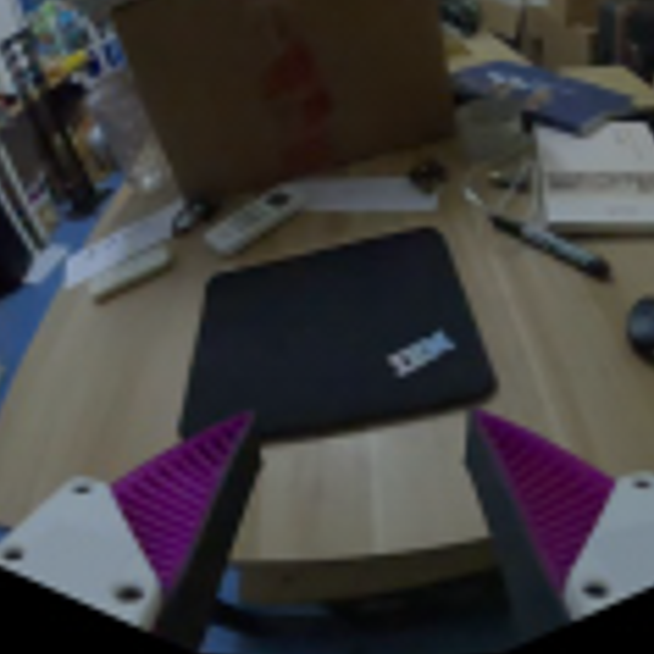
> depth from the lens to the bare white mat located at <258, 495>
Not in frame
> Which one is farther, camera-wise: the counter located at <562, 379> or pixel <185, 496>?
The counter located at <562, 379>
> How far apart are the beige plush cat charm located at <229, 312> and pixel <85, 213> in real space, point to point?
Not visible
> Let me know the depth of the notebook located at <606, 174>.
About 0.467 meters
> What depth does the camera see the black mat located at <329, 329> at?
About 0.437 meters
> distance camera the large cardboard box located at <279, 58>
About 0.530 meters
